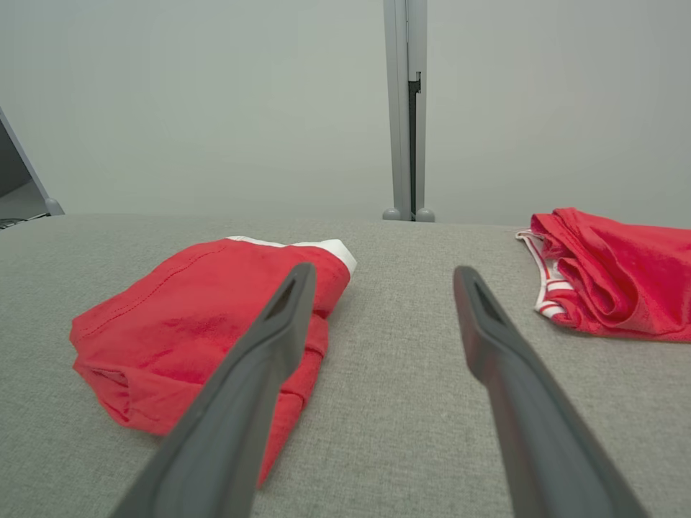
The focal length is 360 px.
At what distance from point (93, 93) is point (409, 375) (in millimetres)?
931

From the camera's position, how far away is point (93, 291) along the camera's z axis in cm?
36.8

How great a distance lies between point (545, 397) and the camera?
0.207ft

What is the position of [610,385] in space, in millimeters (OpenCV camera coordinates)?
(170, 82, 206)

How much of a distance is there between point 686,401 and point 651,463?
0.057 metres

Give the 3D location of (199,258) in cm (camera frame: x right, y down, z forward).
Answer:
(-11.7, -0.1, 29.9)

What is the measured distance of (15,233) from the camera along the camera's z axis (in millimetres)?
559

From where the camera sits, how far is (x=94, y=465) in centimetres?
21.9

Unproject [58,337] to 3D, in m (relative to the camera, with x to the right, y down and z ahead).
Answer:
(-0.239, 0.066, 0.316)

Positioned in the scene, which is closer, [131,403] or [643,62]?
[131,403]

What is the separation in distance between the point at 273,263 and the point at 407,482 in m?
0.169

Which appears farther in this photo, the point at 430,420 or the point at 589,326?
the point at 589,326

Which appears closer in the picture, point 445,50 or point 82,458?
point 82,458

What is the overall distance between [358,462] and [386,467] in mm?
16

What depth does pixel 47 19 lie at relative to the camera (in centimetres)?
74.2

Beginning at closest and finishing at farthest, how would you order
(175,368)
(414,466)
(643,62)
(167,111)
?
(414,466) → (175,368) → (643,62) → (167,111)

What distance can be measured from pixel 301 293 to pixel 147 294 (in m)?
0.223

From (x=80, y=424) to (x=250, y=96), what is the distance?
62.5cm

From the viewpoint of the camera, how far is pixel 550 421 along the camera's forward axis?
0.195 feet

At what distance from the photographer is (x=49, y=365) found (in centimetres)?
29.0

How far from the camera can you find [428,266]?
34.0 centimetres

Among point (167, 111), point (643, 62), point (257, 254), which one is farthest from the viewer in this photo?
point (167, 111)

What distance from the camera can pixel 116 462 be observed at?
8.58 inches
